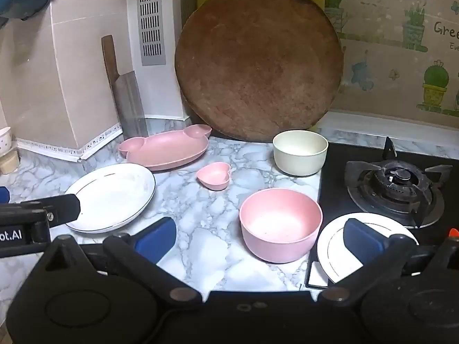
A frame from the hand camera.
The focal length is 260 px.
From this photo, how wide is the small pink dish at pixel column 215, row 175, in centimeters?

6 cm.

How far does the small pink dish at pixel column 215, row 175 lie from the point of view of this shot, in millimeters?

507 mm.

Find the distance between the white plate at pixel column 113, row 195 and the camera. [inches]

18 in.

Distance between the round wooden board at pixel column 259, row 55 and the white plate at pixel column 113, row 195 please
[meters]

0.42 m.

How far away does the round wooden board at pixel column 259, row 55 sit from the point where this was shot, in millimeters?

517 mm.

